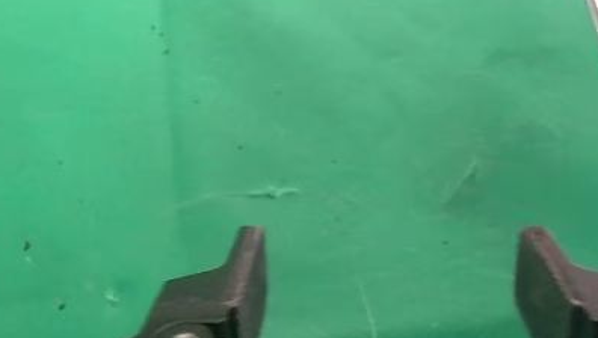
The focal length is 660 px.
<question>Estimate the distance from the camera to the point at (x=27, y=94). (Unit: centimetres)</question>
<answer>30.2</answer>
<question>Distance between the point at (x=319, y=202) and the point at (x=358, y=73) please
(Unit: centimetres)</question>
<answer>6.7</answer>
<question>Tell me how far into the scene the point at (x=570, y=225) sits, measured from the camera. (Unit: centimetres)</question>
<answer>26.4</answer>
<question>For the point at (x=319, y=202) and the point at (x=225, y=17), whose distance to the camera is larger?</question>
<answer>point at (x=225, y=17)</answer>
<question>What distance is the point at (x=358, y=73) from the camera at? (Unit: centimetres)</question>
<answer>30.4</answer>
